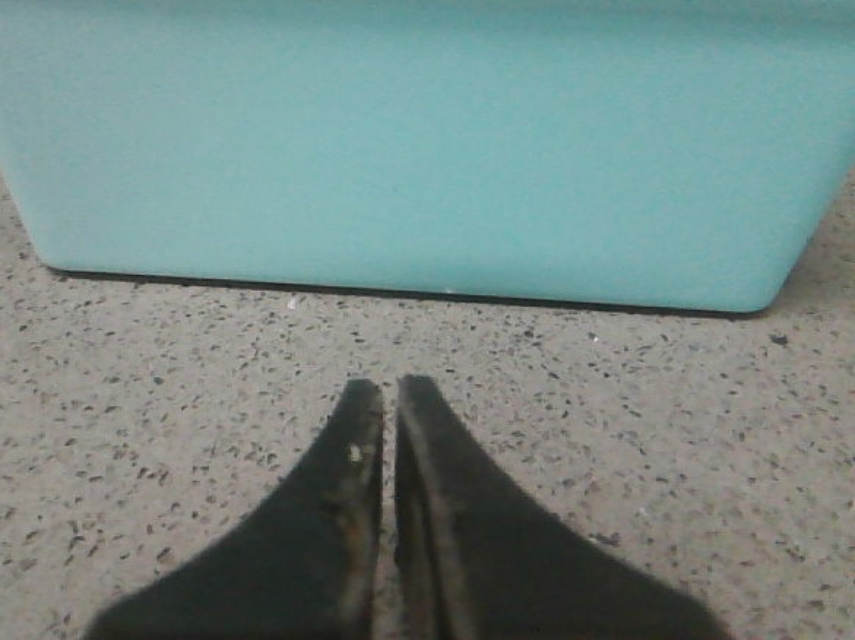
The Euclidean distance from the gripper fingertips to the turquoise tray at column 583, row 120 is 9.8 centimeters.
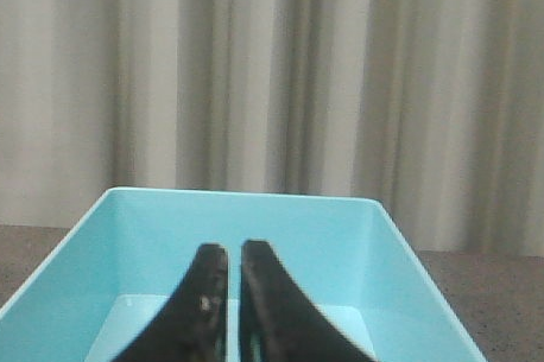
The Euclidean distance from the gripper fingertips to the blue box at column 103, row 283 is 38.8 centimeters.
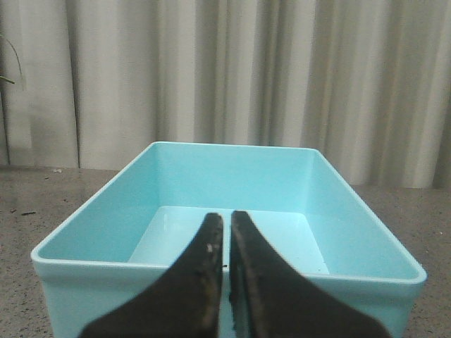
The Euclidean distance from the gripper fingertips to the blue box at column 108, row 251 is 24.4 centimeters.
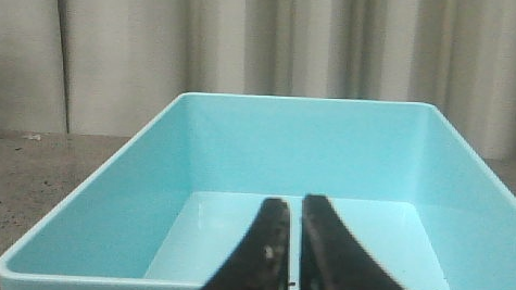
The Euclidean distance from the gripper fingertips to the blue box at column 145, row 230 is 29.6 centimeters.
